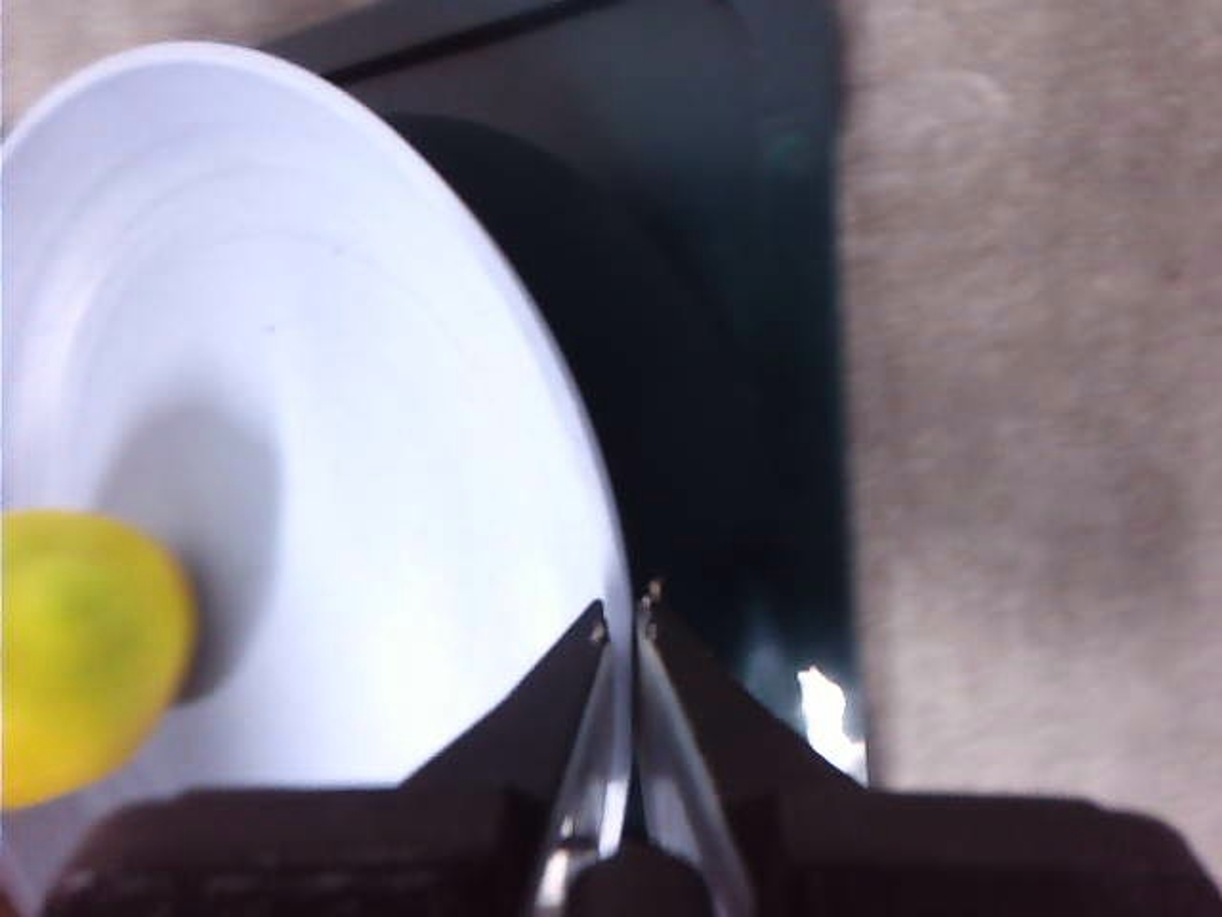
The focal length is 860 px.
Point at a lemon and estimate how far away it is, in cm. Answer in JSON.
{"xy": [77, 652], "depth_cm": 15.6}
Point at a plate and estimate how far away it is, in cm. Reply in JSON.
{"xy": [346, 383], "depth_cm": 17.0}
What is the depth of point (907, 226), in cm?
13.2
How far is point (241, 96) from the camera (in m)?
0.146
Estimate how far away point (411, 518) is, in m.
0.168
